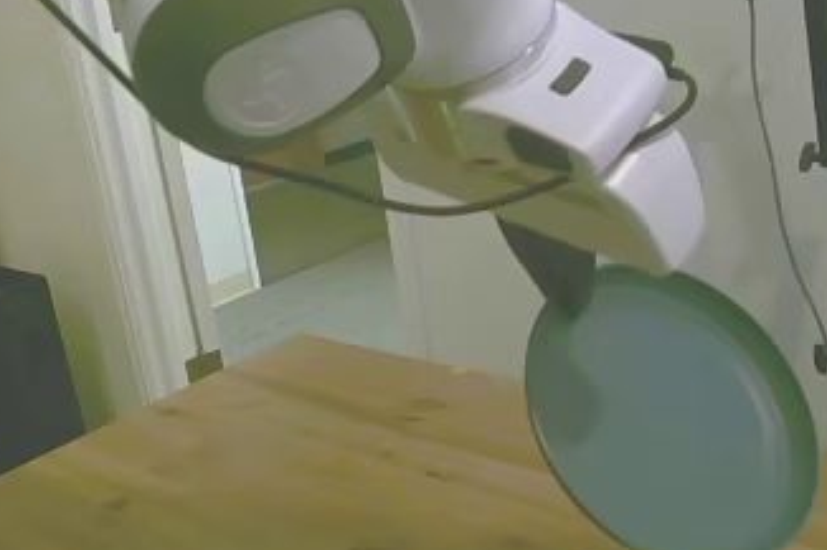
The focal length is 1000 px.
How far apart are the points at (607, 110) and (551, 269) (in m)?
0.16
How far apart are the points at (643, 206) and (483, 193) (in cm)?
11.8
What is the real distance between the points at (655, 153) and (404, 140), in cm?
15.9
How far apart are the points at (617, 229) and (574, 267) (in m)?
0.09
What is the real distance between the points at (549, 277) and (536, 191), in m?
0.10
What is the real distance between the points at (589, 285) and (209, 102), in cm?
28.8
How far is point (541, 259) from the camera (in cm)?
57.3
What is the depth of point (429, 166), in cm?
55.4
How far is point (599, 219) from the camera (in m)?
0.48
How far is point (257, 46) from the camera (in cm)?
37.3
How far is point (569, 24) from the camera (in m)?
0.46
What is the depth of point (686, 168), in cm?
45.7
